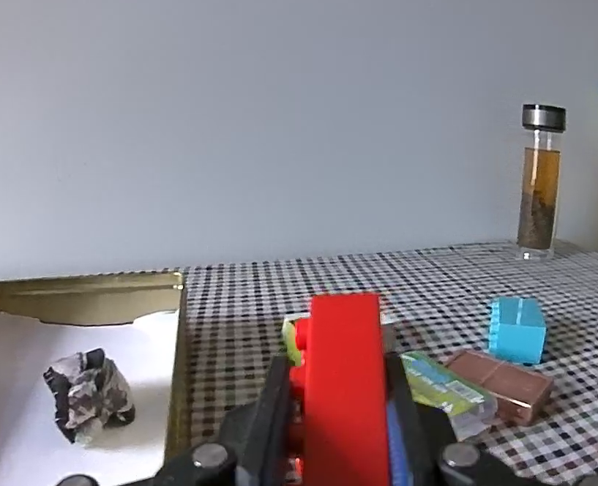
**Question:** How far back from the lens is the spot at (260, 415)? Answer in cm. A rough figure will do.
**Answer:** 9

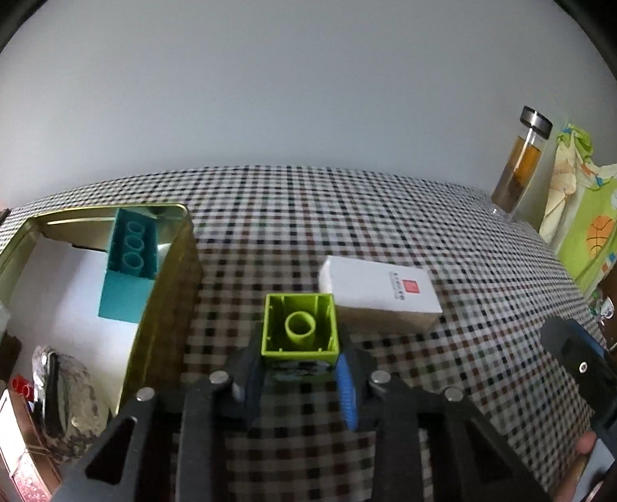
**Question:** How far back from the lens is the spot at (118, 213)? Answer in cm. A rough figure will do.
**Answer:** 12

